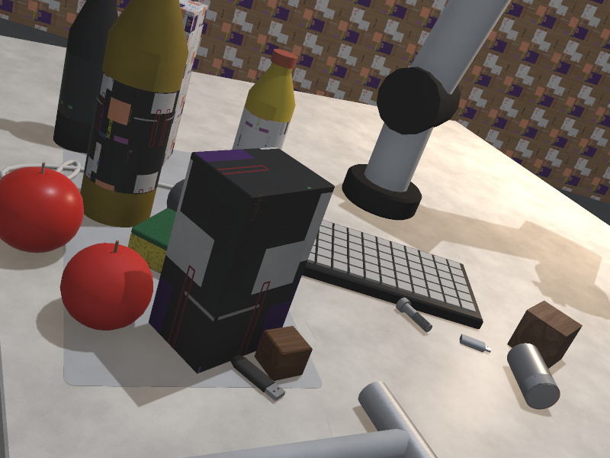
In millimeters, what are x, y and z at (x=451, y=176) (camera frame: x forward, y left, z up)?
(1180, -271, 97)

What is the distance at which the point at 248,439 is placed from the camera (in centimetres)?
46.3

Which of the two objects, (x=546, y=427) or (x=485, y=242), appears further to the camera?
(x=485, y=242)

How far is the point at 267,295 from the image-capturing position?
51.7 centimetres

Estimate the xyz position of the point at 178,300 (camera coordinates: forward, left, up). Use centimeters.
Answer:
(50.7, 10.1, -5.7)

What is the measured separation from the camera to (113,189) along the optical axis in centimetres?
63.8

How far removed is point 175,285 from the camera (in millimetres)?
507

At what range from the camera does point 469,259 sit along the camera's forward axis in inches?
34.35

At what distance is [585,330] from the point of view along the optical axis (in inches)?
31.25

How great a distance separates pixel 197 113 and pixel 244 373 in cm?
62.4

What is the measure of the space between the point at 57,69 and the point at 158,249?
22.03 inches

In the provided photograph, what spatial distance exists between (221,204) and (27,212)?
0.189 m

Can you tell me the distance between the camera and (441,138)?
1407mm

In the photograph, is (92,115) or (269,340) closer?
(269,340)

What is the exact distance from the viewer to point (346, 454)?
0.449 metres

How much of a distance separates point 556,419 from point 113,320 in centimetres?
42.0

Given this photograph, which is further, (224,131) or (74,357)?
(224,131)
